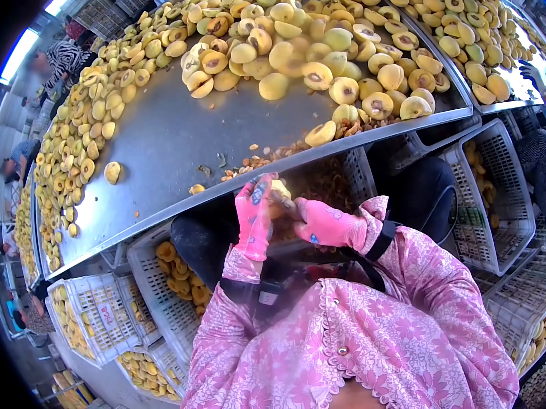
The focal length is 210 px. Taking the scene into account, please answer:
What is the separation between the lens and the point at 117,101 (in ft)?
1.829

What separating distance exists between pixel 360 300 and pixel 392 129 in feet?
0.996

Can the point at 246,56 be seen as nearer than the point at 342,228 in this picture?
No

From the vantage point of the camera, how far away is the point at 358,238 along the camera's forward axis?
0.904ft

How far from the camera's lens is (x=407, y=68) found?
1.112 feet

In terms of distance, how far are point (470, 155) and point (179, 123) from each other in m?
1.089

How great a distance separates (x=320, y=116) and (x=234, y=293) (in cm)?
37.7

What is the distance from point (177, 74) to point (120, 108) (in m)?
0.278

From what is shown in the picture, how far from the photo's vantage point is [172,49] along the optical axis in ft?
1.640

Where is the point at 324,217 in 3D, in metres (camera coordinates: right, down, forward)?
(0.074, 0.018, 0.294)

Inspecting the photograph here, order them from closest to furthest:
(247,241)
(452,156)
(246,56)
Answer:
(247,241) < (246,56) < (452,156)

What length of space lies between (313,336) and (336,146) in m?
0.301

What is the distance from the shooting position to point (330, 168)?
0.746m

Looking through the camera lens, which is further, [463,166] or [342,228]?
[463,166]

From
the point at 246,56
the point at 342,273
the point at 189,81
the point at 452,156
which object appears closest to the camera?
the point at 342,273

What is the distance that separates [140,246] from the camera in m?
0.707

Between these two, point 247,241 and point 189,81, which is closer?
point 247,241

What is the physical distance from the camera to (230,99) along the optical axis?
1.540ft

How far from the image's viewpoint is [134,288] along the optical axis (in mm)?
760

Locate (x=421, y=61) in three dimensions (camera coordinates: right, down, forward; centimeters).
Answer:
(33.1, -33.8, 30.8)

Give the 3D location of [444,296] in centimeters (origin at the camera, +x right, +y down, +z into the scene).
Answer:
(23.2, 13.0, 19.6)

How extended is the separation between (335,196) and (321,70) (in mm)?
445

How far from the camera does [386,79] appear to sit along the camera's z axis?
0.344 m
